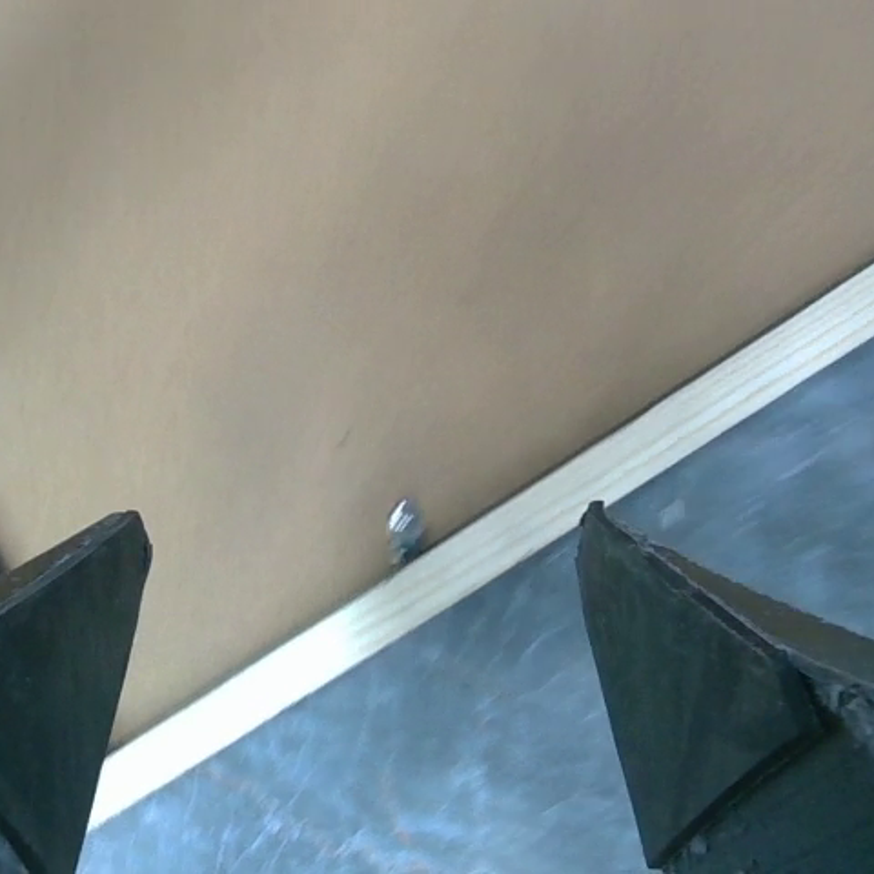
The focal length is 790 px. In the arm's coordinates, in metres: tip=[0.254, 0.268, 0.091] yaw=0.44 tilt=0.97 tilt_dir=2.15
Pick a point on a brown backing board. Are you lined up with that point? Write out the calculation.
Brown backing board: pixel (304, 254)
Spot straight below the gripper: (412, 518)
Offset right in the picture ≈ -0.031 m
Offset up in the picture ≈ 0.078 m
Picture right, in the arm's axes = (cos(yaw), sin(yaw)) = (cos(0.44), sin(0.44)) = (0.905, 0.426)
Picture up, in the arm's axes = (-sin(yaw), cos(yaw)) = (-0.426, 0.905)
Move = offset right × picture right + offset up × picture up = -0.031 × (0.905, 0.426) + 0.078 × (-0.426, 0.905) = (-0.061, 0.057) m
Target = tip + move = (0.254, 0.268) + (-0.061, 0.057) = (0.193, 0.325) m
Length of the move = √((-0.061)² + 0.057²) = 0.083 m
Lined up (within 0.02 m)? 0.083 ≥ 0.02, so no
